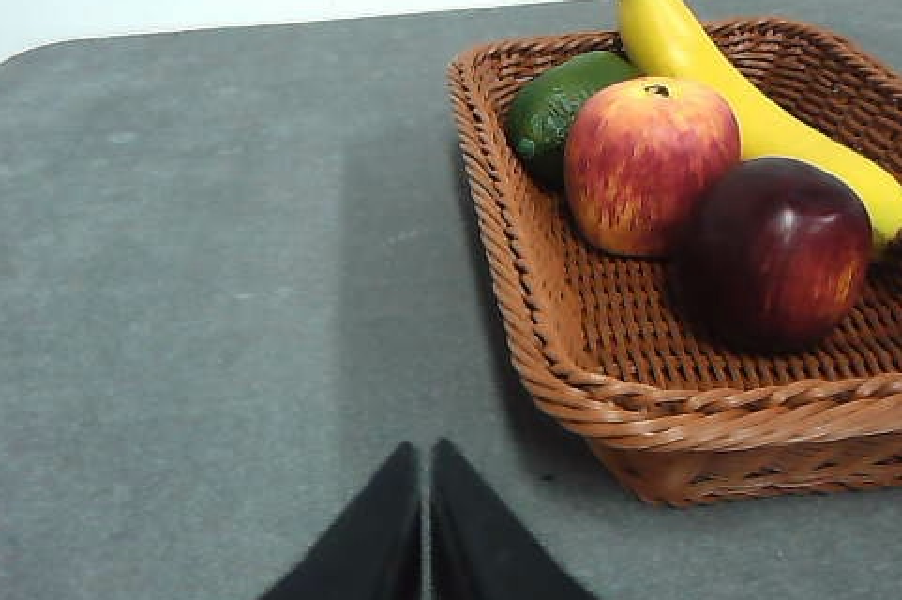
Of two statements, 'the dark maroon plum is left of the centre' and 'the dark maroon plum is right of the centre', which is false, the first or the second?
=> the first
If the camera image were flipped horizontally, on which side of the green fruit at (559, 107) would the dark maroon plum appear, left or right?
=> left
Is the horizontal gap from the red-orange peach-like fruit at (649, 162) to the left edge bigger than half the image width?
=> yes
